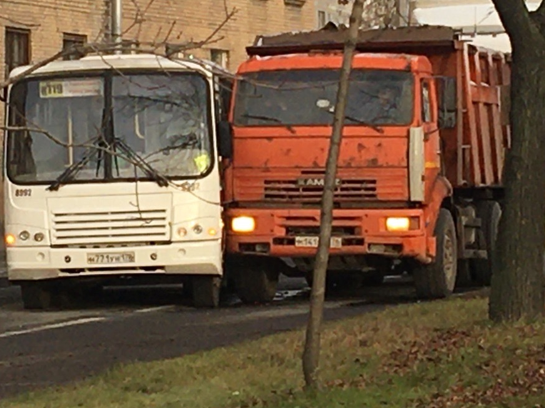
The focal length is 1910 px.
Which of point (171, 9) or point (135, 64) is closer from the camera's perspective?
point (135, 64)

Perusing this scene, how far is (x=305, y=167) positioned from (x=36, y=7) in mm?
18515

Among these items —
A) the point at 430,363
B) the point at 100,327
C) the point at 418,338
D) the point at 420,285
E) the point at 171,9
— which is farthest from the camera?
the point at 171,9

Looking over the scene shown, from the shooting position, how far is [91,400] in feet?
35.7

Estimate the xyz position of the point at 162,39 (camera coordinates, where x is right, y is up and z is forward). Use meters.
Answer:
(-0.44, 0.65, 7.59)

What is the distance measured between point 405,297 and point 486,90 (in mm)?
3117

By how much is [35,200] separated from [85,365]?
5907 millimetres

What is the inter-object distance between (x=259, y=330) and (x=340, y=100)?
6.71 metres

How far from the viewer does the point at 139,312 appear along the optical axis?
19420mm

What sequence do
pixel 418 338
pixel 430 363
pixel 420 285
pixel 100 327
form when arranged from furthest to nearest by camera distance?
pixel 420 285 > pixel 100 327 > pixel 418 338 > pixel 430 363

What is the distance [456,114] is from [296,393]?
11567 mm

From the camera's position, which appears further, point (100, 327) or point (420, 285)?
point (420, 285)

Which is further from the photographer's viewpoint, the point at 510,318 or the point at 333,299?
the point at 333,299

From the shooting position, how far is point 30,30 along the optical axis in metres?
37.3

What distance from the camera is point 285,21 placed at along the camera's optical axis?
4830 centimetres

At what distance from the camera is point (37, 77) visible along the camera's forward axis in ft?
64.5

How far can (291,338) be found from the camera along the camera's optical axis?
47.1 feet

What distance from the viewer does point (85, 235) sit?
19496mm

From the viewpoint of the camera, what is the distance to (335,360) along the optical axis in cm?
1239

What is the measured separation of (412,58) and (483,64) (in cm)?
300

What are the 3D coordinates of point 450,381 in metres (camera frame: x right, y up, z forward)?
(1.01, -1.01, 10.86)

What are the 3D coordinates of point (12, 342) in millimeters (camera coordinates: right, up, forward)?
(-2181, -1164, 16024)

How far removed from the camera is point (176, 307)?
2025 cm
